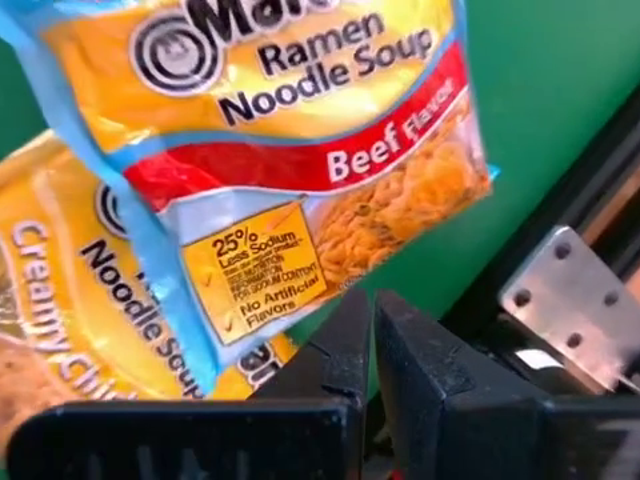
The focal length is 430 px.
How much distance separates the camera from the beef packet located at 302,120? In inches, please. 4.9 in.
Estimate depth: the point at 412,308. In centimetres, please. 9.2 cm.
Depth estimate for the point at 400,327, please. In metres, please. 0.081 m.
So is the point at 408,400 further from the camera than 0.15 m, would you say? No.
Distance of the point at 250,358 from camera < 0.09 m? No.
